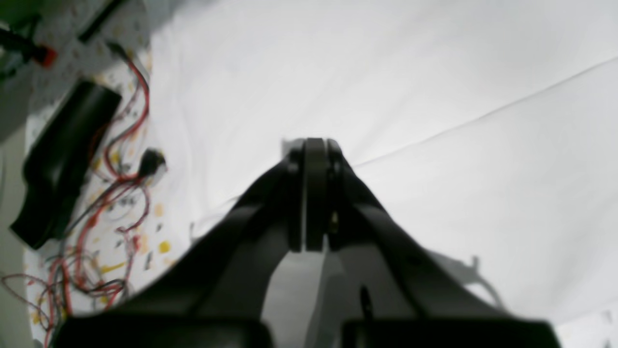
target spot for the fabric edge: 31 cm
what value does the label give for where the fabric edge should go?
the label says the fabric edge should go at 31 cm.
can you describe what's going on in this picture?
a black gripper is reaching over plain white fabric laid out on a surface with a colourful pattern. on the left there's a dark elongated object along with some thin red and black wires. the view is a bit blurry, and the background in the corners is dark and greenish.
Point (243, 42) or point (554, 19): which one is nearer the camera? Answer in a sentence.
Of point (243, 42) and point (554, 19), the camera is closer to point (554, 19).
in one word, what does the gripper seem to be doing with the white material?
folding
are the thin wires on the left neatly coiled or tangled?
the wires are loosely tangled.
Which one is deeper in the image, the point near (63, 160) or the cloth near (434, 72)? Answer in a sentence.
Of the cloth near (434, 72) and the point near (63, 160), the more remote from the camera is the point near (63, 160).
distance camera point (503, 59)
Tell me briefly.
Point (503, 59) is at a depth of 16.0 centimetres.
